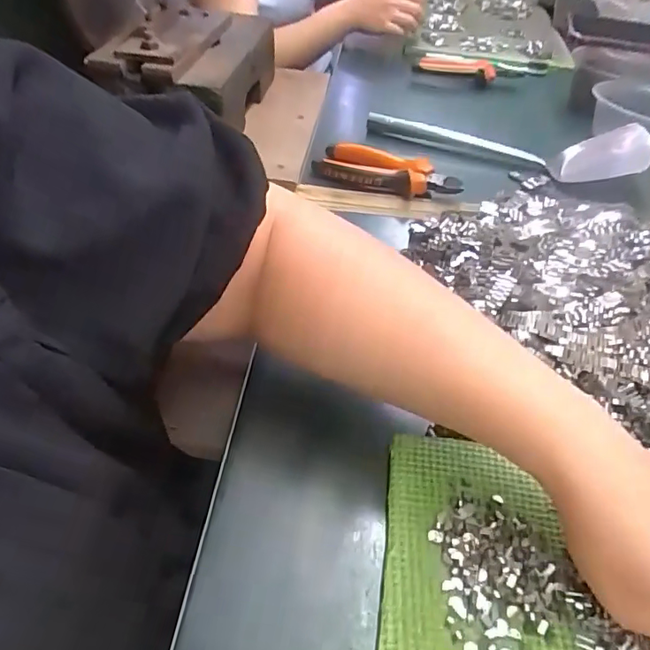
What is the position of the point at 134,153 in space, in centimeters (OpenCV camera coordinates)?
(-7.9, -7.2, 22.2)

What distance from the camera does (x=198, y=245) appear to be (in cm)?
22.2

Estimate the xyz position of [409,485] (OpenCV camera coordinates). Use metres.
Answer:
(0.048, 0.092, 0.299)

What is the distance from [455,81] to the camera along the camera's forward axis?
30.19 inches

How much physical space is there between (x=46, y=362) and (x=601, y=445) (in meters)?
0.229

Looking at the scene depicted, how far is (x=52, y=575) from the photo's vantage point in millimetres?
175

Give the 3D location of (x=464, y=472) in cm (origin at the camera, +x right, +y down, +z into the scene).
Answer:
(8.3, 8.7, 30.5)

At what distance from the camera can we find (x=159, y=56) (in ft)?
1.770

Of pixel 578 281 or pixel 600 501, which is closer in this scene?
pixel 600 501

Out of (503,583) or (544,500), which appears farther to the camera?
(544,500)

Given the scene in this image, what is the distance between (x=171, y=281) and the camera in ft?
0.724

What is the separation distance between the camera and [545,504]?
0.962 feet

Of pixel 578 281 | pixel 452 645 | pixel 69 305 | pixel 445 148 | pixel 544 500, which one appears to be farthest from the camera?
pixel 445 148

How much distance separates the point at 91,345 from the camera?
22.2 centimetres

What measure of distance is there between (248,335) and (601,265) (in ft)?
0.892

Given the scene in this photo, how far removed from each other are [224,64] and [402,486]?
568 millimetres

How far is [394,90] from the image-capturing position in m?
0.825

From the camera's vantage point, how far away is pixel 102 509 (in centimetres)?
19.8

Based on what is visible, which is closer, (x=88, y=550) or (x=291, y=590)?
(x=88, y=550)

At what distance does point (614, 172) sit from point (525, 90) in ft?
1.091

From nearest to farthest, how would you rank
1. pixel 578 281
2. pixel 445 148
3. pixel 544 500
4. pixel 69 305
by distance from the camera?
1. pixel 69 305
2. pixel 544 500
3. pixel 578 281
4. pixel 445 148

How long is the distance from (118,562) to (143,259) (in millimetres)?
115

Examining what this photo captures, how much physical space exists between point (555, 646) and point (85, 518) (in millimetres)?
217
